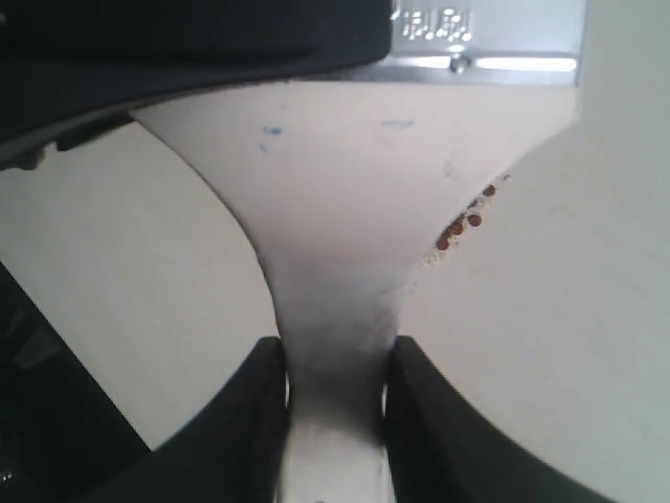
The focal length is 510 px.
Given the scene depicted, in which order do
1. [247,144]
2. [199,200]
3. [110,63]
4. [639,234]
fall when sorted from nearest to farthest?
1. [110,63]
2. [247,144]
3. [639,234]
4. [199,200]

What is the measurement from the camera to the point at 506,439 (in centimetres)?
7.8

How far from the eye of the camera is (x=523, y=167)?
1.070 ft

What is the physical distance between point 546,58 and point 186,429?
3.46 inches

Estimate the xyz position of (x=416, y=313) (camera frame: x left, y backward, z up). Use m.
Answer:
(-0.055, -0.342, -0.055)

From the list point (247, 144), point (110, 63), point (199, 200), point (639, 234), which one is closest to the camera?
point (110, 63)

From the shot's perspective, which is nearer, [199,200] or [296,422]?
[296,422]

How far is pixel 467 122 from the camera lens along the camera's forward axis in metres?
0.095

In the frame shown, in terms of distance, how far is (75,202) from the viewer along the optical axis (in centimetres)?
42.6

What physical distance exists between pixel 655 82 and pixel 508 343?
17.9cm

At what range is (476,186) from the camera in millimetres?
98

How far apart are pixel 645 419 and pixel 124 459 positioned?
1.196 feet

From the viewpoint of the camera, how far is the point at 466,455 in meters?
0.072

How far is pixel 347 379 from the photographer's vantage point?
0.108m

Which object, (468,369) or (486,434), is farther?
(468,369)

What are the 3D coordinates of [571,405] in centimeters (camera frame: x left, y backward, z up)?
(-14.3, -31.4, -10.5)

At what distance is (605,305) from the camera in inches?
12.24

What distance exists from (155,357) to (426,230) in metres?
0.351

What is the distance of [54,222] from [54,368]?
0.119m

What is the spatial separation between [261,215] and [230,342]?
0.991 feet

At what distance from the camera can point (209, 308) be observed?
0.387 metres

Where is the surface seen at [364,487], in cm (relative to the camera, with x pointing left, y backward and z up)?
(-0.7, -11.5, -5.7)

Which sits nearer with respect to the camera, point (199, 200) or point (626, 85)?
point (626, 85)
